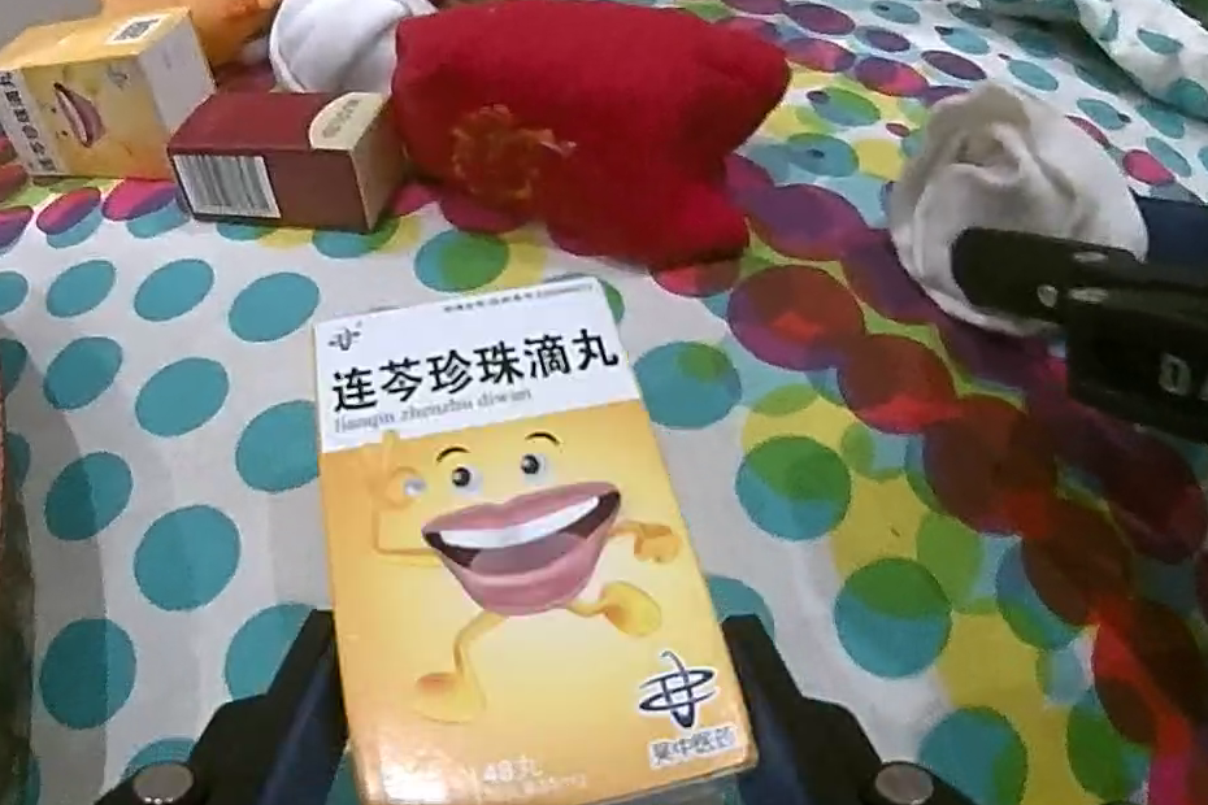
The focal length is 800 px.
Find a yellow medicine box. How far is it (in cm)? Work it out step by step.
Location: (528, 558)
Edges: (333, 598), (686, 529)
Size in pixels = sqrt((686 - 333)**2 + (598 - 529)**2) = 360 px
Actual size ~ 4.8 cm
Depth = focal length * actual size / size in pixels = 800 * 4.8 / 360 = 10.7 cm
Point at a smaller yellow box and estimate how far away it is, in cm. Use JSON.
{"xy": [92, 91], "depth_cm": 20.8}
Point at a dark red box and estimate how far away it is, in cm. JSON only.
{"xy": [287, 162], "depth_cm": 19.3}
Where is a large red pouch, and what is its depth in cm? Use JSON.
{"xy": [599, 130], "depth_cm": 16.9}
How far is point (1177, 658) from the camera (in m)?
0.12
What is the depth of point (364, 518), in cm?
10.7
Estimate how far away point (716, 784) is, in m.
0.09
